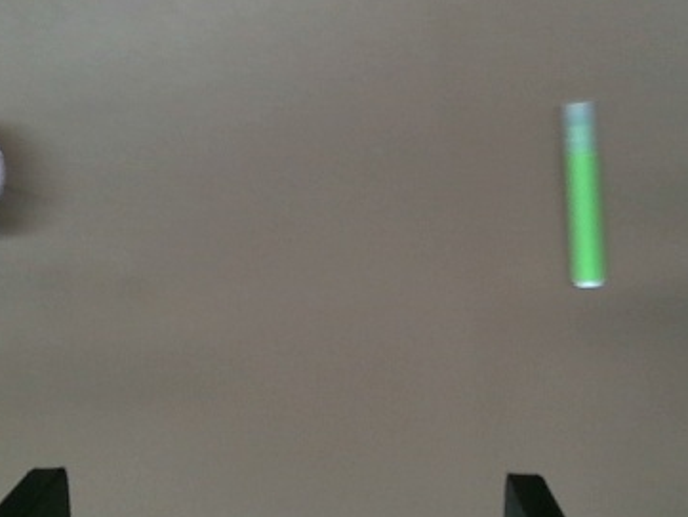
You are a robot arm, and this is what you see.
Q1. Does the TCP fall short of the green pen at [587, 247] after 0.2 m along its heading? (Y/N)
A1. Y

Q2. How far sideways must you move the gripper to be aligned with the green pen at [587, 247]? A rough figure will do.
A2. 0.19 m to the right

